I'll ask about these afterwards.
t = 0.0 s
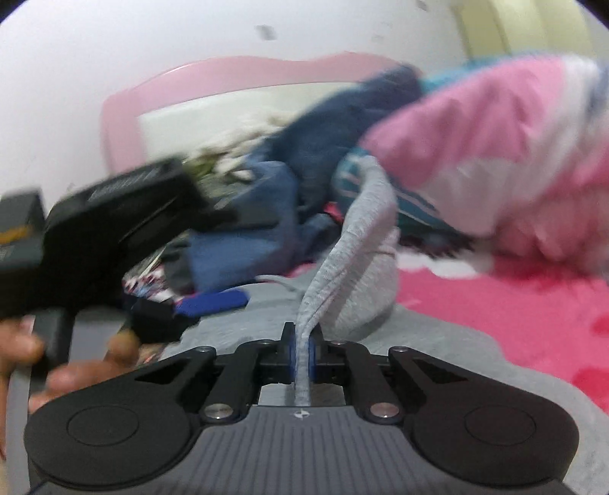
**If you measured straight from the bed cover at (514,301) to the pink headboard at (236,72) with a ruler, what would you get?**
about 0.974 meters

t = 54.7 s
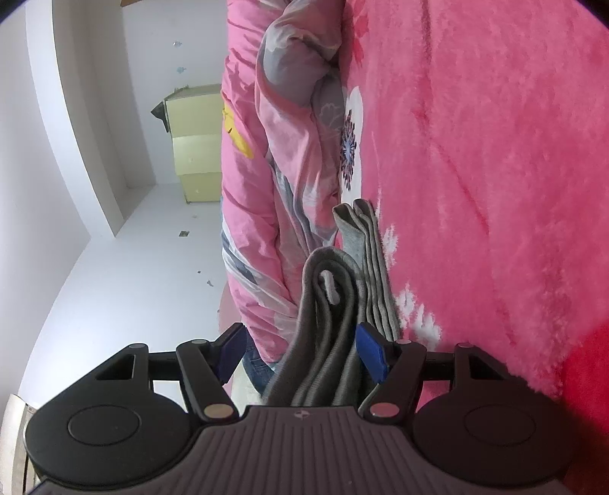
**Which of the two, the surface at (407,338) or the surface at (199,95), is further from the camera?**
the surface at (199,95)

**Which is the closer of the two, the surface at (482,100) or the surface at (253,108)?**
the surface at (482,100)

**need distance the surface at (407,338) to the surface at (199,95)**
about 2.283 meters

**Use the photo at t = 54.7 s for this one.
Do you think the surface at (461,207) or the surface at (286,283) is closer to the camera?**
the surface at (461,207)

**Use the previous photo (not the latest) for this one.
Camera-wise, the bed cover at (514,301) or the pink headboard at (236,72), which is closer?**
the bed cover

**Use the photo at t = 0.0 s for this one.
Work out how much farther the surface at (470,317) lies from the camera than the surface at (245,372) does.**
about 0.147 meters

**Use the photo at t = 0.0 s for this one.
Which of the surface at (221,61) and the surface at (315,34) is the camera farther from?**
the surface at (315,34)

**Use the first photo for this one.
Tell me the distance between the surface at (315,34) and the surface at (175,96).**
about 0.640 meters

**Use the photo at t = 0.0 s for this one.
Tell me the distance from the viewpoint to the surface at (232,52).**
about 0.798 meters

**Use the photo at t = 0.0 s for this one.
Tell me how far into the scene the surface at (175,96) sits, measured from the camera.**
about 0.723 meters

